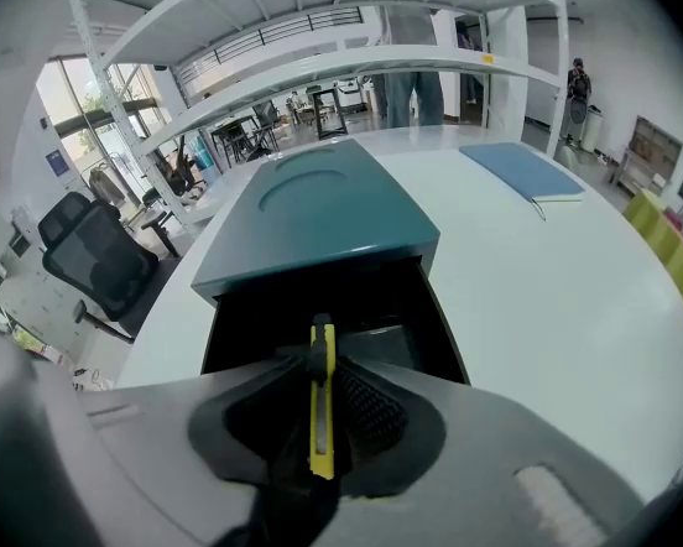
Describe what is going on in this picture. A gripper is holding a yellow and black tool over an open dark compartment in a teal box on a white table. A blue notebook lies on the table nearby. Behind it are white shelving, office chairs, desks and people in a bright room.
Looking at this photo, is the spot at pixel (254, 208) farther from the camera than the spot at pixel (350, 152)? no
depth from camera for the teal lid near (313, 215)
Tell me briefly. The teal lid near (313, 215) sits about 4.7 inches away.
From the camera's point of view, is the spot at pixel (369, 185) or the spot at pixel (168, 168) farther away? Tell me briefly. It would be the spot at pixel (168, 168).
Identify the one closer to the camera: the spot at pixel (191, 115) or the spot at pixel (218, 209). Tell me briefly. It's the spot at pixel (191, 115).
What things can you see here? A teal box with a dark open compartment, a yellow and black tool, a blue notebook, a white table, white shelving, office chairs and people in the background.
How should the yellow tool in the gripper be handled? Keep a steady grip on it and lower it gently, treating it as if it could have a sharp blade.
